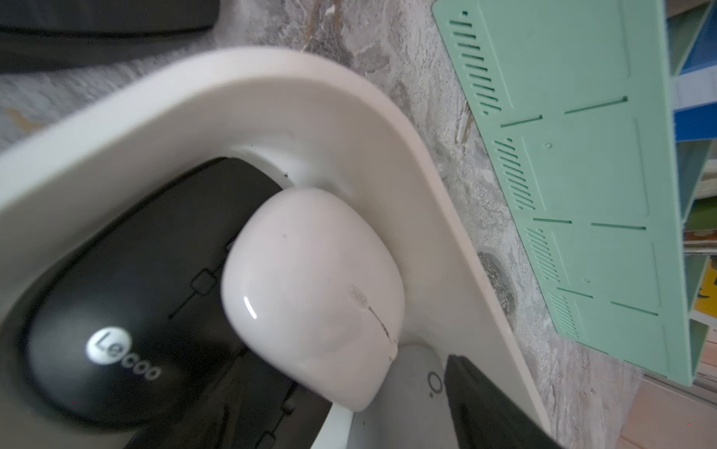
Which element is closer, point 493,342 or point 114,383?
point 114,383

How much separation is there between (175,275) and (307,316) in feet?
0.14

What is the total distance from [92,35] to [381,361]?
13.7cm

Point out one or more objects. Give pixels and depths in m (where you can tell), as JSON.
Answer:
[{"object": "box", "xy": [271, 82], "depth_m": 0.058}, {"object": "pale grey mouse", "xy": [412, 391]}, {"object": "white mouse", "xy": [311, 289], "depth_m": 0.084}, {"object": "black Lecoo mouse", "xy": [140, 314], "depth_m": 0.073}]

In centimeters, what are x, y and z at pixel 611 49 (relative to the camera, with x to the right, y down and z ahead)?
(12.0, -7.7, 13.0)

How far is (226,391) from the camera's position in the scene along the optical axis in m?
0.08

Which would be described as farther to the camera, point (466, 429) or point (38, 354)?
point (466, 429)

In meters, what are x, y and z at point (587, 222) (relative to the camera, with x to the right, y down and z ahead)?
(0.162, -0.001, 0.195)

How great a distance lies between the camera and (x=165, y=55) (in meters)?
0.10

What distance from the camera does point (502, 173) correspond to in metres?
0.21

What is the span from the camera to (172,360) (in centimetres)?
7.9

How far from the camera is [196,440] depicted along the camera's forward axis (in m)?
0.07

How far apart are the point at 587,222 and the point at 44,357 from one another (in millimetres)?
277

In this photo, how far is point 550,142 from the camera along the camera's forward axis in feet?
0.57

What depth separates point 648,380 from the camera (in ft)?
1.66

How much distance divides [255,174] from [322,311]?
5.2 centimetres

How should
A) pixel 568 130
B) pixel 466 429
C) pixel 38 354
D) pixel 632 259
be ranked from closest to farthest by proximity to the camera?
pixel 38 354 → pixel 466 429 → pixel 568 130 → pixel 632 259

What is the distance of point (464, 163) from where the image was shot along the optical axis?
0.631 ft
